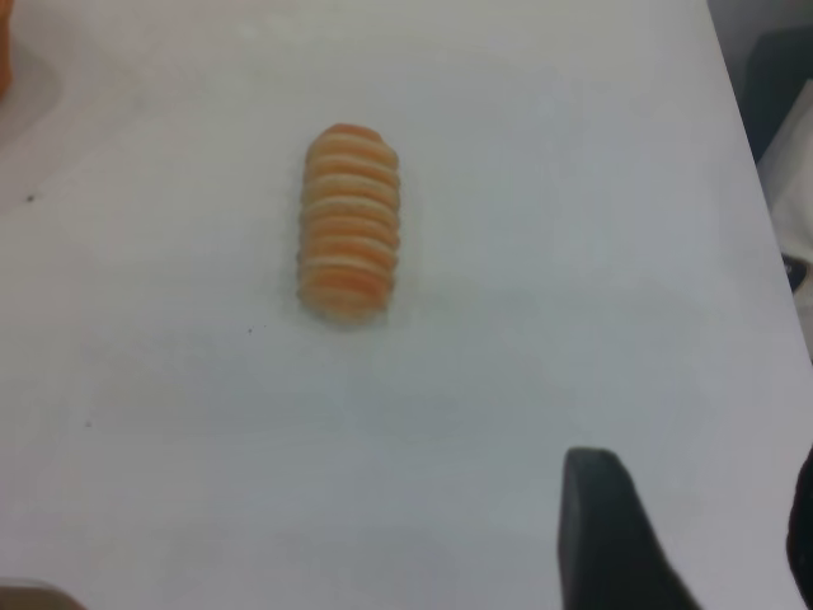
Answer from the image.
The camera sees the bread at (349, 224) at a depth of 46.8 centimetres.
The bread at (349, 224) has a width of 6.3 centimetres.
